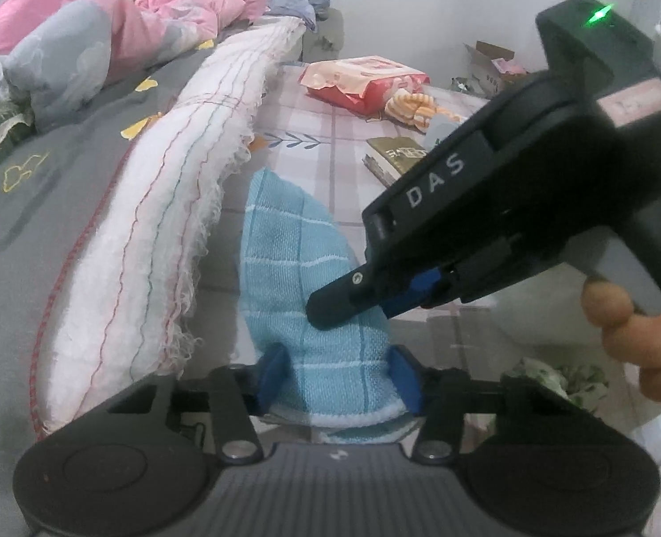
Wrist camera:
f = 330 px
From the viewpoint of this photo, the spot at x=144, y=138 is 7.5 inches away.
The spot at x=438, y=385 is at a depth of 3.5 inches.
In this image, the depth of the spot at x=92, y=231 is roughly 5.1 inches.
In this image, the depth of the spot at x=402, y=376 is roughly 4.5 inches.
